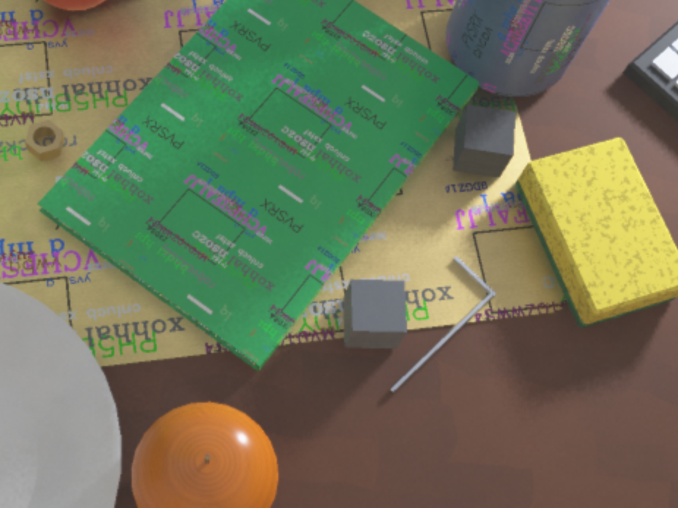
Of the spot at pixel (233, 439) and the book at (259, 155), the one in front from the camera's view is the spot at pixel (233, 439).
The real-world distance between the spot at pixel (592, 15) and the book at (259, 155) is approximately 0.199 metres.
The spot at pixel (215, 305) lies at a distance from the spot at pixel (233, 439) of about 0.101 metres.
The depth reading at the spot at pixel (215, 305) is 0.598 metres.
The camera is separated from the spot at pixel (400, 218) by 0.646 metres.
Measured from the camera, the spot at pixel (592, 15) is 0.616 metres away.
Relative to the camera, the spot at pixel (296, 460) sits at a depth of 0.584 metres.
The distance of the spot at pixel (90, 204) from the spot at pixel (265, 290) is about 0.110 metres.
